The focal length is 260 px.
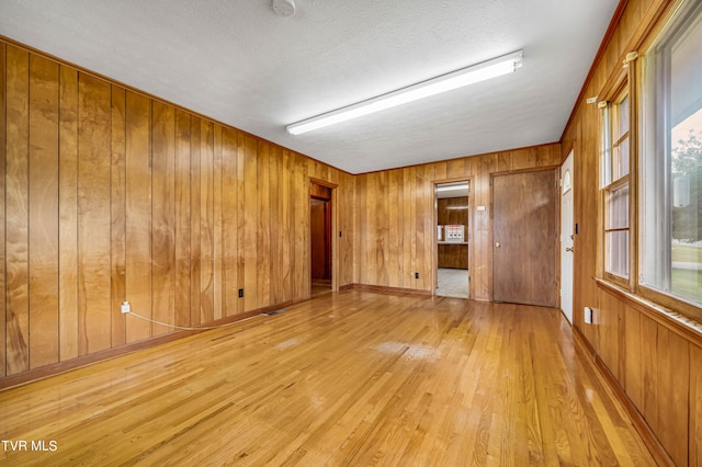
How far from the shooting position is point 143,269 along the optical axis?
2670mm

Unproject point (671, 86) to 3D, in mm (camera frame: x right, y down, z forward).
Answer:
(1619, -745, 1315)

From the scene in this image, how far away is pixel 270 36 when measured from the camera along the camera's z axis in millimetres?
1903

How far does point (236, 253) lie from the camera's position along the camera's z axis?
11.7 ft

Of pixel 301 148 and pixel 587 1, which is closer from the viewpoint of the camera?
pixel 587 1

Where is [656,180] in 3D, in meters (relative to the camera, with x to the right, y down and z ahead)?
(1.67, -0.29, 1.42)

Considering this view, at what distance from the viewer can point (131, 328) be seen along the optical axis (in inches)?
101

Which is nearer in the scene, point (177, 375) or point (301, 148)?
point (177, 375)

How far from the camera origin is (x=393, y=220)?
5551 mm

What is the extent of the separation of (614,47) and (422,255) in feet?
12.5

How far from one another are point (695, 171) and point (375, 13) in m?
1.86

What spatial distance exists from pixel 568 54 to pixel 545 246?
2980mm

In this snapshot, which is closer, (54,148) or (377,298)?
(54,148)

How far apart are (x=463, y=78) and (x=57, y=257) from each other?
375cm

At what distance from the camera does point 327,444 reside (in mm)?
1379

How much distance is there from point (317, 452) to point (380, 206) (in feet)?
15.7

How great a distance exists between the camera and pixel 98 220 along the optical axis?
2.38 m

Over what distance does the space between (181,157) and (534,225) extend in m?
5.14

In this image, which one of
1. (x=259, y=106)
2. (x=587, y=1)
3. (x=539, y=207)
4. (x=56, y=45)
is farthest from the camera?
(x=539, y=207)

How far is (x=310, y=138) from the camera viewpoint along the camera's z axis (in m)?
3.88

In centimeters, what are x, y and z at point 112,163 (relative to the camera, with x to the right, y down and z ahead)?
(-226, -66, 247)

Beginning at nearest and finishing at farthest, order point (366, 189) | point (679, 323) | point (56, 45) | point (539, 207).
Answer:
point (679, 323) → point (56, 45) → point (539, 207) → point (366, 189)

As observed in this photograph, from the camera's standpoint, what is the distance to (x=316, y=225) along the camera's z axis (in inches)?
285
